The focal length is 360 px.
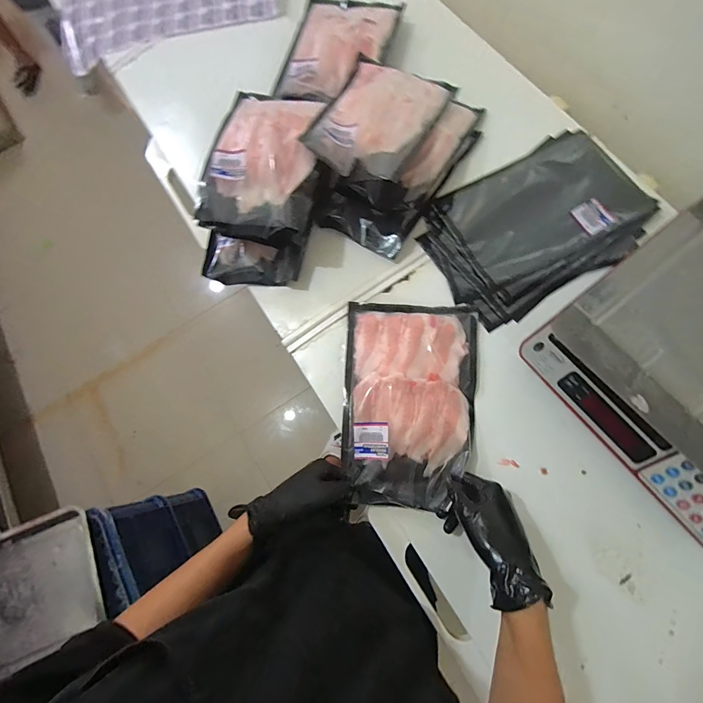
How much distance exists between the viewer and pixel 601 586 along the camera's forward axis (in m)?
0.466

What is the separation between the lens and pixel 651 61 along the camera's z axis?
1.934 ft

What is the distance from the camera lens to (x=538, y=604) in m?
0.366

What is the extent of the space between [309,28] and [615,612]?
3.455 ft

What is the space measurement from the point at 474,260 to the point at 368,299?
18.5 centimetres

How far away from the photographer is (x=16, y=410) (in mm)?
1564

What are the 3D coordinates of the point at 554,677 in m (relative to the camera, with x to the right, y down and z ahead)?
(0.199, 0.319, 0.353)

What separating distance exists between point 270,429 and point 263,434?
1.58 inches

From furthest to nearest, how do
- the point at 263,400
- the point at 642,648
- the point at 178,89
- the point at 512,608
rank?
1. the point at 263,400
2. the point at 178,89
3. the point at 642,648
4. the point at 512,608

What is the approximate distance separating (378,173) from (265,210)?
184 millimetres

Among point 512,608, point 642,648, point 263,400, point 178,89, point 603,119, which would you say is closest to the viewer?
point 512,608

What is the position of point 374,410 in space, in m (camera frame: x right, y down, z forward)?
(0.034, 0.086, 0.523)

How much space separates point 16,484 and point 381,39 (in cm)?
199.9

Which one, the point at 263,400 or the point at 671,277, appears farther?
the point at 263,400

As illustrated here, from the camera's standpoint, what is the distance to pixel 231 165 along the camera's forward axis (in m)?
0.558

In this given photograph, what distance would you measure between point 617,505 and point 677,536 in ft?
0.218

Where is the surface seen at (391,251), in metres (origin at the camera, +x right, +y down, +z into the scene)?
(0.067, -0.165, 0.595)

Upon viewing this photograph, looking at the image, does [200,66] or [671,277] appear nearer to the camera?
[671,277]

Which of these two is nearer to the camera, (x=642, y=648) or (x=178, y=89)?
(x=642, y=648)

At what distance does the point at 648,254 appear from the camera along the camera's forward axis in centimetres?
45.7

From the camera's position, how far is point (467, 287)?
0.568m

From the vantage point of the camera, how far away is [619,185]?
0.595 m

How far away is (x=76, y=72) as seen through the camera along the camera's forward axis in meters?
0.827
